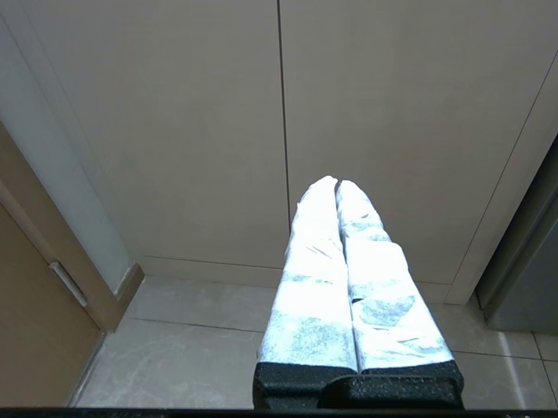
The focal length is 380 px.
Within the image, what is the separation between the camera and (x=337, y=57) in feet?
2.21

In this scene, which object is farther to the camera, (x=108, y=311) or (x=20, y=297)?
(x=108, y=311)

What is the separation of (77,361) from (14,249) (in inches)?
15.69

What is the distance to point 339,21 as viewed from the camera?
2.071ft

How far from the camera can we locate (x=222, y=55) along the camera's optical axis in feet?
2.34

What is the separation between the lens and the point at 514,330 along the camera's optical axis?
101.7 cm

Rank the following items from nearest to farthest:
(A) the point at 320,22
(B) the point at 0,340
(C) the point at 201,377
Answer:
(A) the point at 320,22, (B) the point at 0,340, (C) the point at 201,377

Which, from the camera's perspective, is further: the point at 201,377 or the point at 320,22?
the point at 201,377

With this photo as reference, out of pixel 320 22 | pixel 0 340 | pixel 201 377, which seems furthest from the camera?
pixel 201 377

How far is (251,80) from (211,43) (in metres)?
0.10

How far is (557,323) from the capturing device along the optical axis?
37.43 inches

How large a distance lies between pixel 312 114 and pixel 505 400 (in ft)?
2.78

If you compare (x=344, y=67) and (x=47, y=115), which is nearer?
(x=344, y=67)

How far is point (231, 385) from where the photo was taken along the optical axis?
1.01 meters

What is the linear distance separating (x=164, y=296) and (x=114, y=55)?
0.77m

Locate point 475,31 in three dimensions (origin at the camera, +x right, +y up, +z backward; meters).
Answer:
(0.323, 0.292, -0.598)

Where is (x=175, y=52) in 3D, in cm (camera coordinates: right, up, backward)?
(-19.4, 29.5, -72.6)

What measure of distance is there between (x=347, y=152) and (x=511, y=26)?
36.4 cm

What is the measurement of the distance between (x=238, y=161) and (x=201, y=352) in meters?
0.58

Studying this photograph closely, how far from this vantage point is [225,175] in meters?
0.92

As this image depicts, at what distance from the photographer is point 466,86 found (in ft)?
2.17

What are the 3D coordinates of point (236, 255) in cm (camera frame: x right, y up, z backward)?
(-12.6, -14.1, -114.0)

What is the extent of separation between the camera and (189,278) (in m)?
1.27
